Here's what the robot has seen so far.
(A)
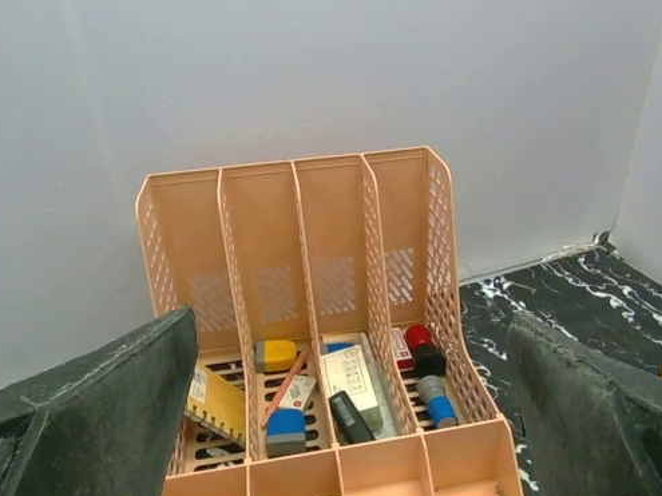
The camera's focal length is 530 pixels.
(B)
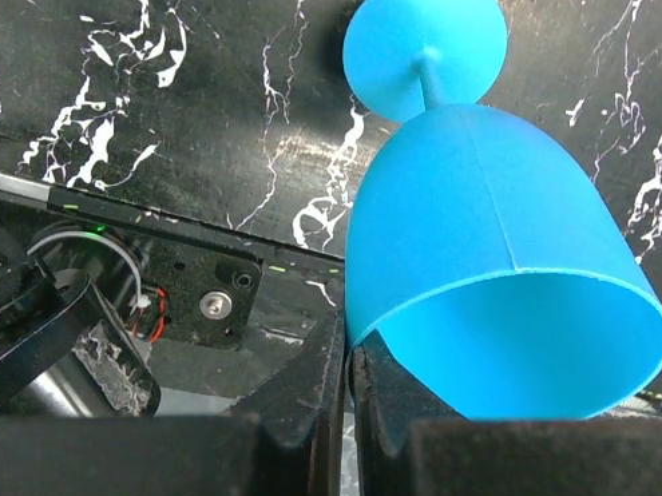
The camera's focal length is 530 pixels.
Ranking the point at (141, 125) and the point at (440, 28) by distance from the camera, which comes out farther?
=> point at (141, 125)
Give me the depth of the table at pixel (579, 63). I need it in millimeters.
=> 300
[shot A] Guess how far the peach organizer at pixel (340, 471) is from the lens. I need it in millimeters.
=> 458
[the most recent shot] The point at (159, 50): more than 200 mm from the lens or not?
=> Yes.
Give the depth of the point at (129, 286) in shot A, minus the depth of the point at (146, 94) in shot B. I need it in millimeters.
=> 405
